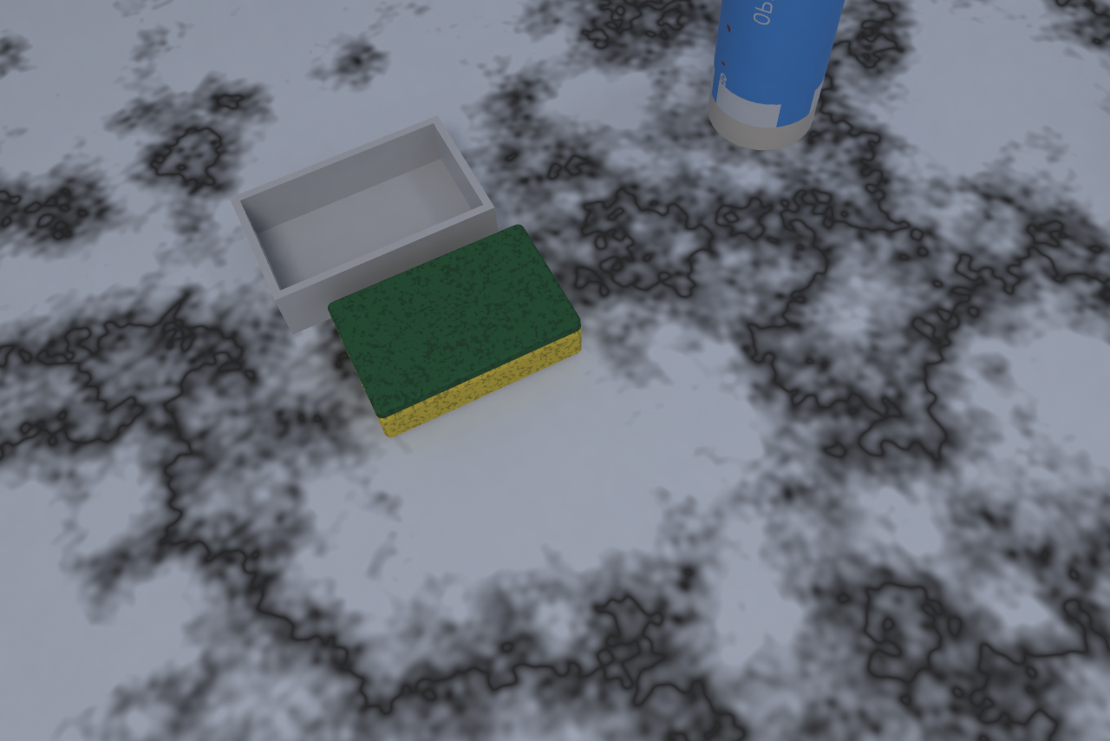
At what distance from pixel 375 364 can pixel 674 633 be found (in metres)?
0.152

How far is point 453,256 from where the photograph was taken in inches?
15.79

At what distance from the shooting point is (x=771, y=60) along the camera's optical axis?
1.336 ft

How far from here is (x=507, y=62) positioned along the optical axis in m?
0.490

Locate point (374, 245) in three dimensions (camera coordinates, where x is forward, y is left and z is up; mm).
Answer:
(432, 81, 56)

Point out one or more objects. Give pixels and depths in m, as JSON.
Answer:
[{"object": "sponge", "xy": [456, 329], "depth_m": 0.383}]

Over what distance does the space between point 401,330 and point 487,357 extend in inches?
1.48

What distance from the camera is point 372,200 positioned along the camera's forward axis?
445 mm

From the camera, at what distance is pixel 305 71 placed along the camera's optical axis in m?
0.493

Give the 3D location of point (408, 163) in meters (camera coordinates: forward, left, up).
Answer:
(0.448, 0.068, 0.097)

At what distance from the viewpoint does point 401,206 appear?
1.452ft

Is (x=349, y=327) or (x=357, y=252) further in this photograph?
(x=357, y=252)

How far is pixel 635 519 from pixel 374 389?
4.41 inches

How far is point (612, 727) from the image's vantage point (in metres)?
0.329

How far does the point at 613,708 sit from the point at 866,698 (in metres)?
0.087

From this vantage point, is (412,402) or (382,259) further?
(382,259)

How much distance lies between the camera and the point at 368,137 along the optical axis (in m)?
0.469

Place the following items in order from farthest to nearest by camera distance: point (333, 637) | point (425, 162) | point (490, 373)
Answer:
point (425, 162)
point (490, 373)
point (333, 637)
